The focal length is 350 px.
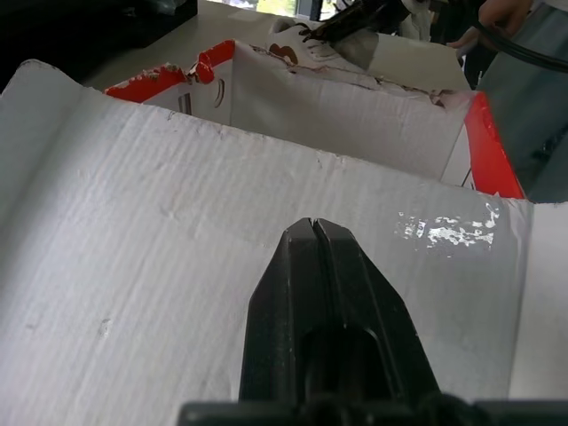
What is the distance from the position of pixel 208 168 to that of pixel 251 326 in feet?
0.27

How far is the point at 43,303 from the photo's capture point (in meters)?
0.12

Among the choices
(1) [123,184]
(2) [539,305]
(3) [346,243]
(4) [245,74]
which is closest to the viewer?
(3) [346,243]

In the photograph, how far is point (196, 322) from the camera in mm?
115

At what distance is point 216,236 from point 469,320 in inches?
3.48

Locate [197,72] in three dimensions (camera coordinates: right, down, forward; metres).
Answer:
(-0.055, -0.092, 0.222)

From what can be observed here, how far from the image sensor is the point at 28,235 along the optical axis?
0.420 ft

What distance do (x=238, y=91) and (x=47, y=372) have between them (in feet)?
0.70

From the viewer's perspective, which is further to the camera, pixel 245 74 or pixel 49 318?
pixel 245 74

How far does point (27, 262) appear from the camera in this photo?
12.5 cm

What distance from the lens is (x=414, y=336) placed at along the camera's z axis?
63 mm

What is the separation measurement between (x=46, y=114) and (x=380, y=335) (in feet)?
0.48

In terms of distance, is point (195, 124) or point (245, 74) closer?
point (195, 124)

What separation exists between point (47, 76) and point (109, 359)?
0.11m

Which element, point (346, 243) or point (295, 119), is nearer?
point (346, 243)

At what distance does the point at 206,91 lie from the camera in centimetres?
23.5

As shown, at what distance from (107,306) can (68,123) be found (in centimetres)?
7.9

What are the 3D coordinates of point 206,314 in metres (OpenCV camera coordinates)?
(-0.026, 0.033, 0.116)

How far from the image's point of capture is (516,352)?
0.11m

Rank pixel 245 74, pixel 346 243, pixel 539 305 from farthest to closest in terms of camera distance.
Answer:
pixel 245 74 > pixel 539 305 > pixel 346 243

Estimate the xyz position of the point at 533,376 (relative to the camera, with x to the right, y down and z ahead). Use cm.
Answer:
(7.1, 4.6, 9.9)

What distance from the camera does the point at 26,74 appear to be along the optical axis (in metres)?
0.13

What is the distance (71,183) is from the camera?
0.13 meters
